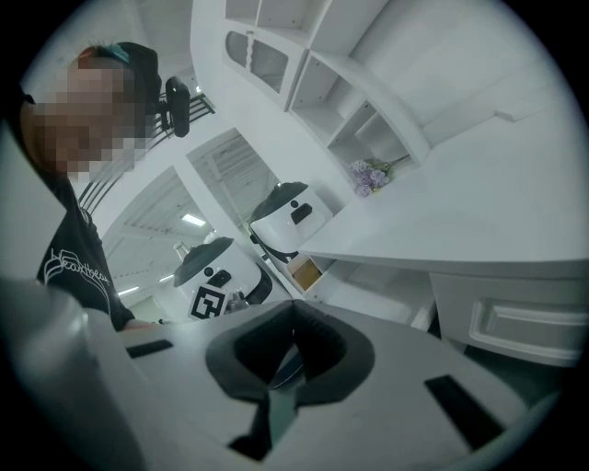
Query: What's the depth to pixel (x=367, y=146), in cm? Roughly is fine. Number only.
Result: 58
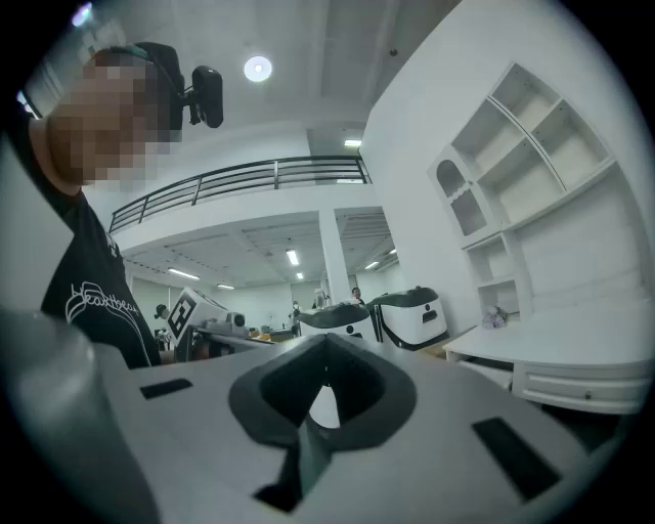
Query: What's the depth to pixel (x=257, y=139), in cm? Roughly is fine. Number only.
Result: 272
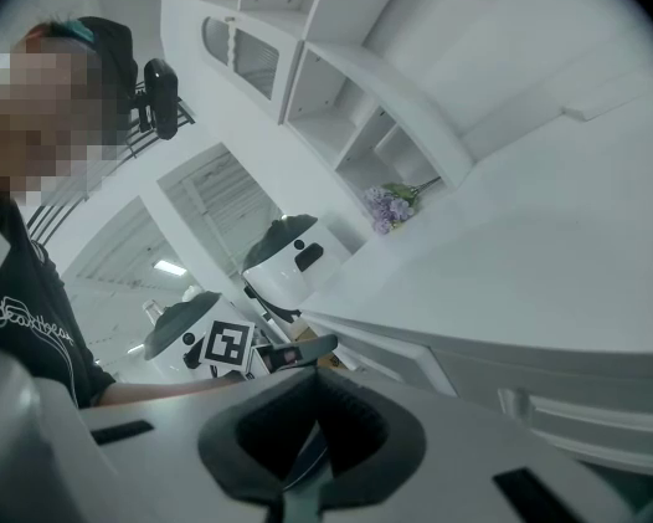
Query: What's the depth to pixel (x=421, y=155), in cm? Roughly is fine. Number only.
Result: 56
